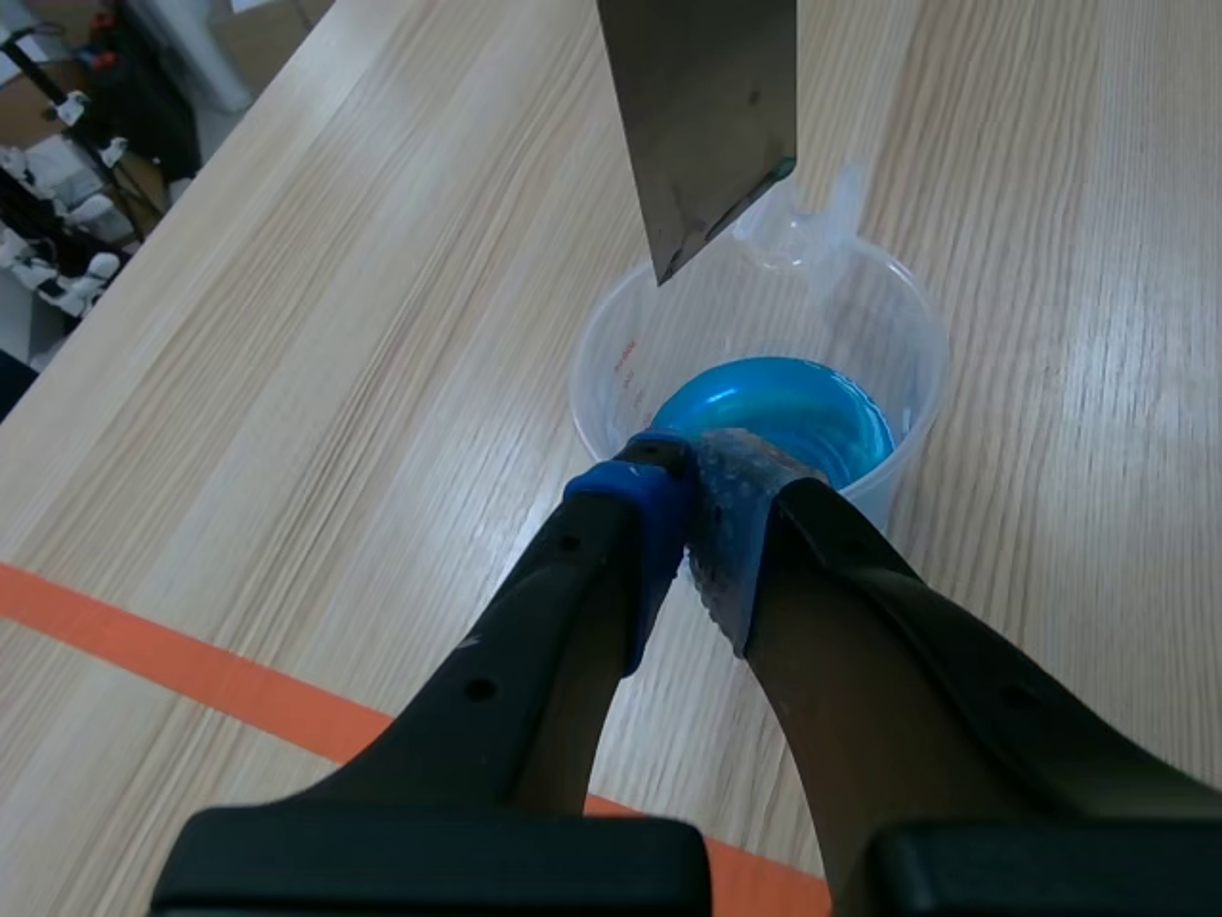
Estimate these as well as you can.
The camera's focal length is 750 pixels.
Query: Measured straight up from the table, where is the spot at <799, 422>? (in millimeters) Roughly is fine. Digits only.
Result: 28
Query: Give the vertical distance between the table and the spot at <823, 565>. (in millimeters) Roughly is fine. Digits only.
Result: 152
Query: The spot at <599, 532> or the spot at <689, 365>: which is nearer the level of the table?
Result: spot at <689, 365>
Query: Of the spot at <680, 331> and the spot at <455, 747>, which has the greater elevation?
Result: spot at <455, 747>
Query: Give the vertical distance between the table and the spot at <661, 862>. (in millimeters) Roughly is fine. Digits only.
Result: 188
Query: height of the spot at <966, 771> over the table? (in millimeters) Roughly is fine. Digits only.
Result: 163
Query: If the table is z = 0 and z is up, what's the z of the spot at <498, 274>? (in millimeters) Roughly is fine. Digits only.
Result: 0
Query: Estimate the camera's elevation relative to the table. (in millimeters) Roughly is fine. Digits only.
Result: 237
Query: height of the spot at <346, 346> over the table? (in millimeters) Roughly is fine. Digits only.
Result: 0
